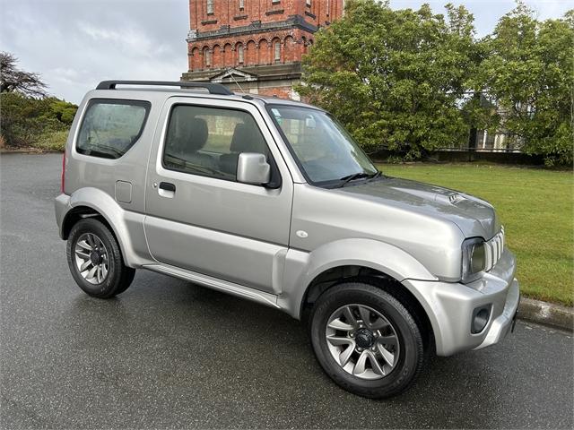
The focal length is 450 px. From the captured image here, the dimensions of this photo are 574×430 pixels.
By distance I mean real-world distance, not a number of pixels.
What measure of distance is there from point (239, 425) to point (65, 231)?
10.0 ft

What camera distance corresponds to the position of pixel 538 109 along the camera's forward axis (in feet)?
68.3

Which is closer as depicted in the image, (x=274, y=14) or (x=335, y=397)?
(x=335, y=397)

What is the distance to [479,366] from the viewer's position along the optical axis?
3.41 m

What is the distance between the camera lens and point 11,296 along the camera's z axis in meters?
4.48

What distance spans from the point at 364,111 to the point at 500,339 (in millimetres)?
21872

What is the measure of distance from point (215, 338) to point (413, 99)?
21.8 metres

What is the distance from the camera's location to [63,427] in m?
2.57

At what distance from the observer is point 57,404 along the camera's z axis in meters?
2.77

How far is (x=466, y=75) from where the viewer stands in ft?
76.7

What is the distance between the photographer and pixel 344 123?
24.7 metres

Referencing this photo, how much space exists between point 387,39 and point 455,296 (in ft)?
79.4

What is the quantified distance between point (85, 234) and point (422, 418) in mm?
3448

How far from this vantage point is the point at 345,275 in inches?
123

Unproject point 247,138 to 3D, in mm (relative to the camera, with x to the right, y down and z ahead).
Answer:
(-311, -598, 3488)

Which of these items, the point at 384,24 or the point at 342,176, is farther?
the point at 384,24

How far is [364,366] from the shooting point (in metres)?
2.99

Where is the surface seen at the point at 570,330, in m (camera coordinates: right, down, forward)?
(2.57, 1.05, 4.05)

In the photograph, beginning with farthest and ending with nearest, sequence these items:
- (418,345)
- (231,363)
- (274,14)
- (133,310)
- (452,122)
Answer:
(274,14) → (452,122) → (133,310) → (231,363) → (418,345)

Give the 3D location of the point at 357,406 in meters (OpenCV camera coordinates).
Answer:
(0.45, 1.23, 2.87)

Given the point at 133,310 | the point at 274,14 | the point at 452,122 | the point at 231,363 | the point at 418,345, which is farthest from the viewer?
the point at 274,14

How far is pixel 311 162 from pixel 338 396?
1.68 m
